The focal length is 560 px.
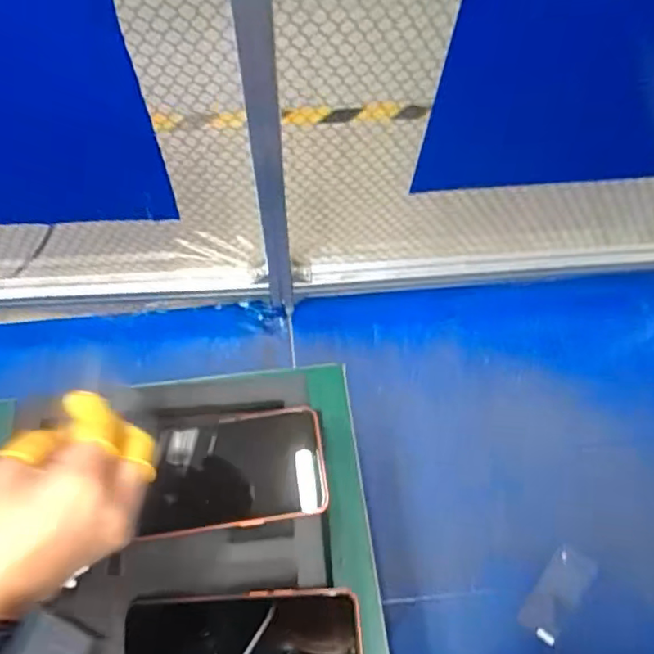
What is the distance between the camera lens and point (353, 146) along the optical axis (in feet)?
2.680

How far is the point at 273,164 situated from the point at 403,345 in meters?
0.464

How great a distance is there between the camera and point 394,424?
1.094 meters

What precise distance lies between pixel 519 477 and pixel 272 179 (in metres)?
0.683

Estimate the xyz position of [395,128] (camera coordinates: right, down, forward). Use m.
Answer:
(0.089, -0.257, 0.795)

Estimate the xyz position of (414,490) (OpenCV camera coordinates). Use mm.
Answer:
(164, 311, 1040)

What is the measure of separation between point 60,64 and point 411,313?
29.72 inches

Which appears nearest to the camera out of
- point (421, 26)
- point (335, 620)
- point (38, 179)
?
point (335, 620)

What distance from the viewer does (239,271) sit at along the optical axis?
3.460ft

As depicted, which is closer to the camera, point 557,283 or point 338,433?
point 338,433

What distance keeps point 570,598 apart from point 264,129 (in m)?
0.924

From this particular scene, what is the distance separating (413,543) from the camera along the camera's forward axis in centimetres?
99.9

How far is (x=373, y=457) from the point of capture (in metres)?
1.066

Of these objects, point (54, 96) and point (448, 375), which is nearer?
point (54, 96)

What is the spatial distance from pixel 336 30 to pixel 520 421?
743 millimetres

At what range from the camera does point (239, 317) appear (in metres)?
1.160

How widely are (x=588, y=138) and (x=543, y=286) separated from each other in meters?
0.373

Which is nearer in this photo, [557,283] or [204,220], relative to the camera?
[204,220]

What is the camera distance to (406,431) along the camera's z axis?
1.088 m

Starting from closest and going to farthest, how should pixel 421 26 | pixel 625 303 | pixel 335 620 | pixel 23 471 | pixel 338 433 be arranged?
1. pixel 23 471
2. pixel 335 620
3. pixel 338 433
4. pixel 421 26
5. pixel 625 303

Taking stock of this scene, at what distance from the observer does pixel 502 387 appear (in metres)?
1.123

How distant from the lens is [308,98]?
0.731m

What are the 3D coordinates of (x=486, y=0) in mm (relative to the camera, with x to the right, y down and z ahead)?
(186, -377, 731)
